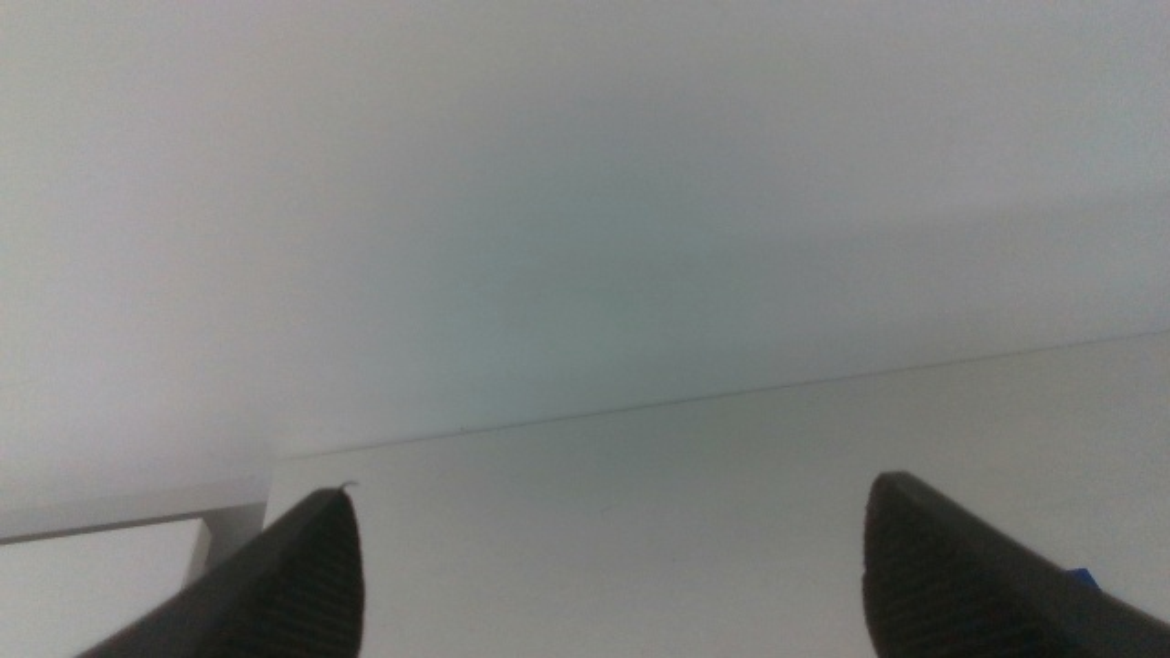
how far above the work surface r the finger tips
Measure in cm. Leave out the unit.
46.3
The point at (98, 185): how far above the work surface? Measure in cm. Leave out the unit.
29.5
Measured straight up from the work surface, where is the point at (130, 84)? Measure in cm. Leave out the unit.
36.2
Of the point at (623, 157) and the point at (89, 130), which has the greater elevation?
point at (89, 130)
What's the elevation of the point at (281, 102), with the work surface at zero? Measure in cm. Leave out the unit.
33.6
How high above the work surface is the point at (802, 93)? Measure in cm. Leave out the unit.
29.1
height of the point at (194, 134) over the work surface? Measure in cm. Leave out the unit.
32.2
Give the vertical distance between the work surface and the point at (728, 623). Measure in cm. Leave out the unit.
0.0
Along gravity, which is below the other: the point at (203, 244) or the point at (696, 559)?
point at (696, 559)
